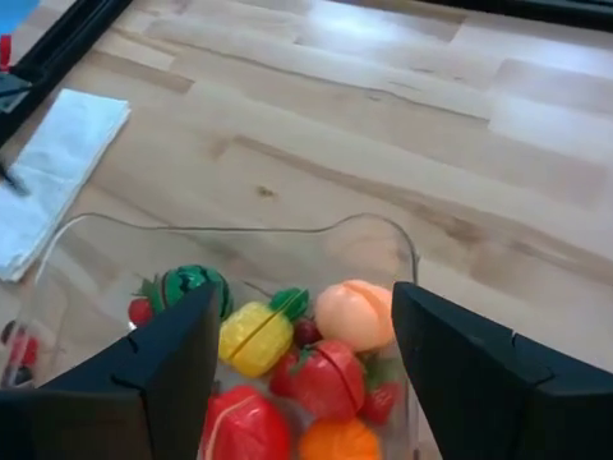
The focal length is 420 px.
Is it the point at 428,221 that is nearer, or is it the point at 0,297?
the point at 428,221

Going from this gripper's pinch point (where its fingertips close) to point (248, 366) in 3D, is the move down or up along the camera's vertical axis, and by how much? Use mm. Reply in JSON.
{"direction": "down", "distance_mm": 78}

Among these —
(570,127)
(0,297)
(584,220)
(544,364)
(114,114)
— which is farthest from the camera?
(114,114)

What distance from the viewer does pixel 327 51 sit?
459 mm

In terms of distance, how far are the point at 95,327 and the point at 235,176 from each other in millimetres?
193

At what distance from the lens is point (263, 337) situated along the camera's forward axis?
0.30 m

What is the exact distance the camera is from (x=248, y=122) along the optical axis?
0.44 meters

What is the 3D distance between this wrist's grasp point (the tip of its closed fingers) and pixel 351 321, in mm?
181

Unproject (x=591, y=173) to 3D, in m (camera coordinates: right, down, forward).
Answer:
(0.224, -0.045, 0.341)

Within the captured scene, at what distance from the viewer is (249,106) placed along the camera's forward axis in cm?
44.9

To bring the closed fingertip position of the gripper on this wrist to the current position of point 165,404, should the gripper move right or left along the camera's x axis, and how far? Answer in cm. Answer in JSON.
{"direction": "left", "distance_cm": 2.4}

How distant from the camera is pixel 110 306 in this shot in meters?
0.38

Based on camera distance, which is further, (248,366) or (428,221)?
(428,221)

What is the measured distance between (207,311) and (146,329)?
15mm

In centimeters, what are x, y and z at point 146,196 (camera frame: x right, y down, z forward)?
(-16.8, -3.5, 42.5)

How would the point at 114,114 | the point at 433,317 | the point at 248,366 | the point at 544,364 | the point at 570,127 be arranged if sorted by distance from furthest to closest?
the point at 114,114 > the point at 570,127 > the point at 248,366 > the point at 433,317 > the point at 544,364

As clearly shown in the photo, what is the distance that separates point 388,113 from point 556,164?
0.15 m

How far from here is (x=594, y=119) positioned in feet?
1.18

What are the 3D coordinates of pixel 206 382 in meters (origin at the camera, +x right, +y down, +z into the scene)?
(-0.021, 0.032, 0.086)

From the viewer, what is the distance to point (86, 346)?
0.36 m

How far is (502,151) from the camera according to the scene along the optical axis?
365 mm

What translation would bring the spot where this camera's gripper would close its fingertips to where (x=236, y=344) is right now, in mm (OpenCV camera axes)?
(-52, 62, 182)

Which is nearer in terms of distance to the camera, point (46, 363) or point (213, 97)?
point (46, 363)

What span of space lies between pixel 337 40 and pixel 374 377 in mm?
358

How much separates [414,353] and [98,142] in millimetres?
469

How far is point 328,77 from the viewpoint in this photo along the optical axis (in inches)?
17.44

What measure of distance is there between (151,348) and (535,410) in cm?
6.0
